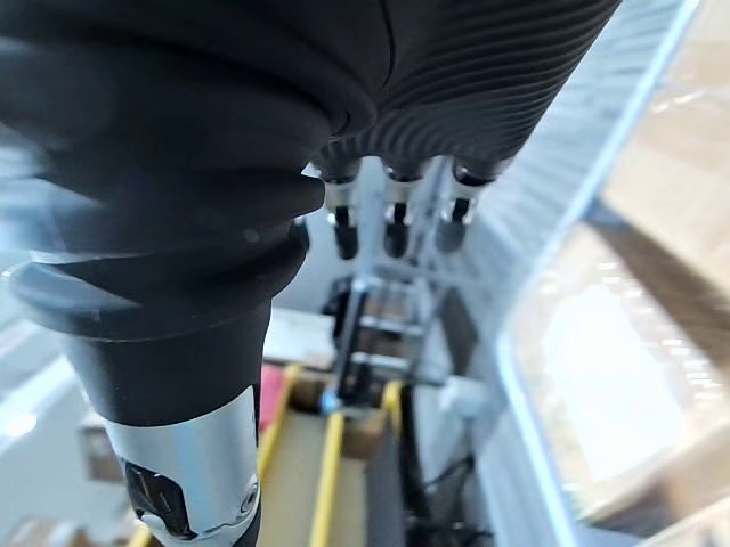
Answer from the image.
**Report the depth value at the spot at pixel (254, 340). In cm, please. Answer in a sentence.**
The spot at pixel (254, 340) has a depth from the camera of 7.6 cm.

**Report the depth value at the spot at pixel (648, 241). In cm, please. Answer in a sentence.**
The spot at pixel (648, 241) has a depth from the camera of 25.0 cm.

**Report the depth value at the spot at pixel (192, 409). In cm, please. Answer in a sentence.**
The spot at pixel (192, 409) has a depth from the camera of 7.2 cm.

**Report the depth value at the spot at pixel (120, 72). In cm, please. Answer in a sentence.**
The spot at pixel (120, 72) has a depth from the camera of 3.9 cm.

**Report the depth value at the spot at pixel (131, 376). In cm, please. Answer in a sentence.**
The spot at pixel (131, 376) has a depth from the camera of 6.5 cm.

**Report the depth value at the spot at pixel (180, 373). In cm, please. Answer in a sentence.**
The spot at pixel (180, 373) has a depth from the camera of 6.7 cm.

